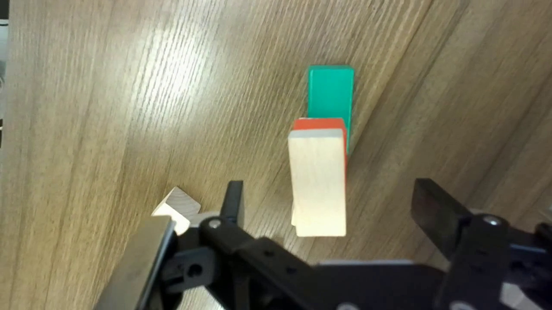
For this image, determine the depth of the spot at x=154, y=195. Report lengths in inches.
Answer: 11.2
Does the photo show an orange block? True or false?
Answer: true
